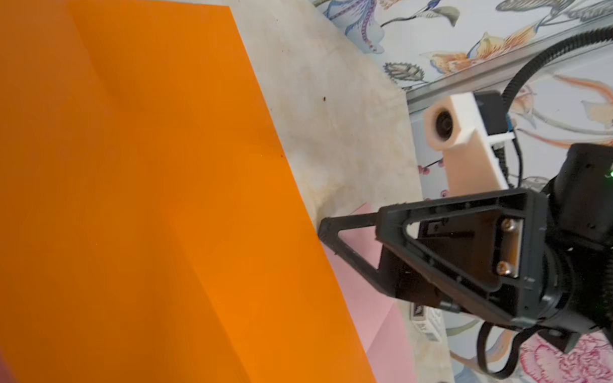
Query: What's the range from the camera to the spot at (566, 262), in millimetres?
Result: about 221 millimetres
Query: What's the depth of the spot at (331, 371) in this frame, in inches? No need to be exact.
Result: about 9 inches
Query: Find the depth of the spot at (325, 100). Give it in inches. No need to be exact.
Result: about 12 inches
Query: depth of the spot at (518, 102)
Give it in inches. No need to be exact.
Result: about 21 inches
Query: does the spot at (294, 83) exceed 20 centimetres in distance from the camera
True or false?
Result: true
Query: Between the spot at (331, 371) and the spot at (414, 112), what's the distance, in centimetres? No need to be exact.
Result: about 49 centimetres
